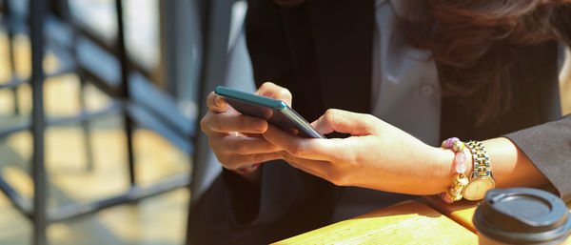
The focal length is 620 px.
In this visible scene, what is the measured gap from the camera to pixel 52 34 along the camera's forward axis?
166 inches

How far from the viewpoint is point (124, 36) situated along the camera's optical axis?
87.6 inches

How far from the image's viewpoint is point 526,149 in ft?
3.00

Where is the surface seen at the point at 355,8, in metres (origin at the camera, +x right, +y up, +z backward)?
(0.14, 0.23, -1.24)

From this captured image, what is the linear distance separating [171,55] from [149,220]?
3.18ft

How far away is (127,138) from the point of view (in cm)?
239

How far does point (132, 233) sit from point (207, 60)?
115cm

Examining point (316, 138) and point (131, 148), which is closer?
point (316, 138)

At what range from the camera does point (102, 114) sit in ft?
8.11

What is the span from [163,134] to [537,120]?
2.07 m

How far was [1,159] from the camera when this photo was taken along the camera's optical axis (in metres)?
2.83

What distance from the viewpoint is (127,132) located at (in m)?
2.41

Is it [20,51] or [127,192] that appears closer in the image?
[127,192]

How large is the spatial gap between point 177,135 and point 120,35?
882mm

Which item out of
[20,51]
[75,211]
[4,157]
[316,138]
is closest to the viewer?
[316,138]

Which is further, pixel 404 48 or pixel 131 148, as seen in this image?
pixel 131 148

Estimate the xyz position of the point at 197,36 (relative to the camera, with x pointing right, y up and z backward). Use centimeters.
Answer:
(-39, 38, -274)

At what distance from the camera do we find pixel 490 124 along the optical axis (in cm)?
125

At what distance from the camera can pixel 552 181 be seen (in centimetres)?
88

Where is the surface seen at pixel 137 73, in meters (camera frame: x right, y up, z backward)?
(-0.82, 0.27, -3.46)

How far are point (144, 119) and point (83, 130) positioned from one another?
292 millimetres

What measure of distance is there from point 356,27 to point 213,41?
14.9 inches

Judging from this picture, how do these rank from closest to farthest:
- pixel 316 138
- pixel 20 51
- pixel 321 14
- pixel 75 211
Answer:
pixel 316 138 → pixel 321 14 → pixel 75 211 → pixel 20 51
